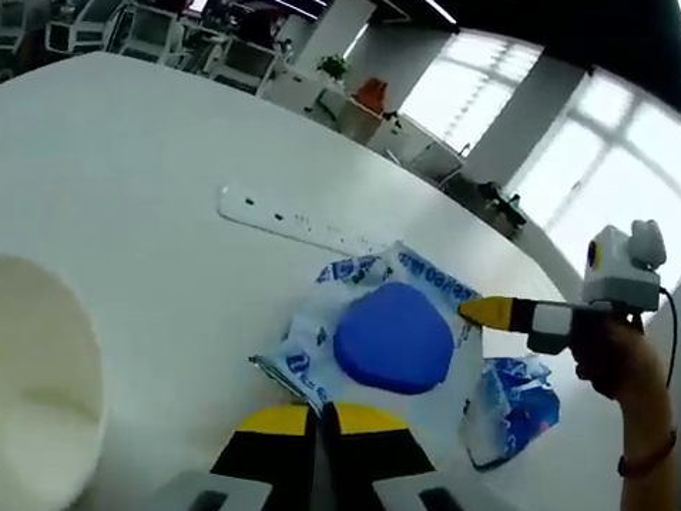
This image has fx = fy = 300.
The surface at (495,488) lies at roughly sixteen centimetres from the camera.
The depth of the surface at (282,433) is eight centimetres.
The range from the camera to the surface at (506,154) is two hundred thirty-eight centimetres.
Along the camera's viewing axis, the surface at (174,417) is eleven centimetres out.
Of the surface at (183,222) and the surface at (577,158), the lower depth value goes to the surface at (183,222).
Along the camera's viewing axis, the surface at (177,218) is twenty-one centimetres out.
